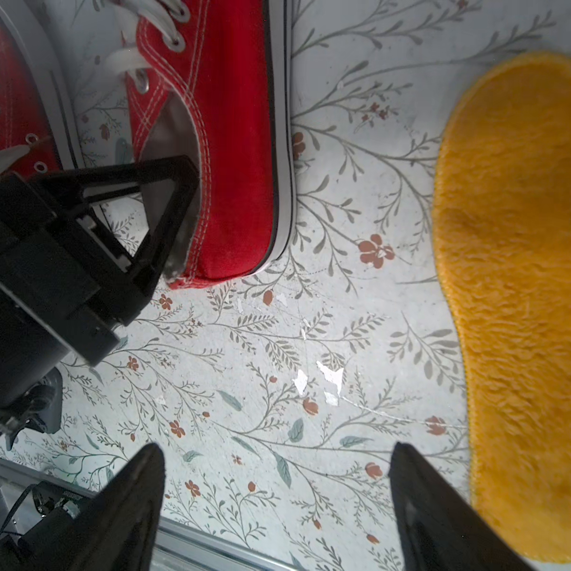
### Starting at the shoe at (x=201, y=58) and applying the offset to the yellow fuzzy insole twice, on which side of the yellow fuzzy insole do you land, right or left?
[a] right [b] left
[a] right

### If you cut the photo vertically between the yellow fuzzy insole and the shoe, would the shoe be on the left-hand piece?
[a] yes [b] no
[a] yes

